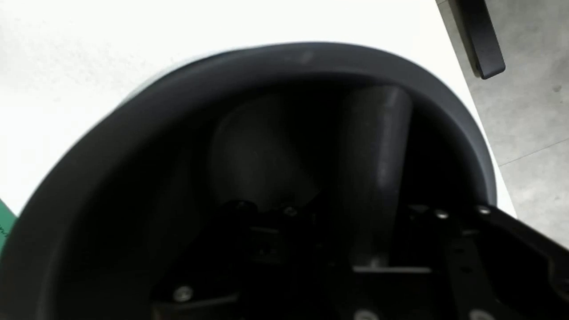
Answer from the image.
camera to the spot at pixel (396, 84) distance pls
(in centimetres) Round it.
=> ~11 cm
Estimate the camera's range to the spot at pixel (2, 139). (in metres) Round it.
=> ~0.34 m
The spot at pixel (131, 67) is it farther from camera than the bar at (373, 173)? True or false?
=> True
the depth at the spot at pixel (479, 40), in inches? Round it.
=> ~41 in
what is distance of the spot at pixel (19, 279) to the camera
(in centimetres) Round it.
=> ~10 cm
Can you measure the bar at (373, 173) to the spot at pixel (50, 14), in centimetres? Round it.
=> ~33 cm
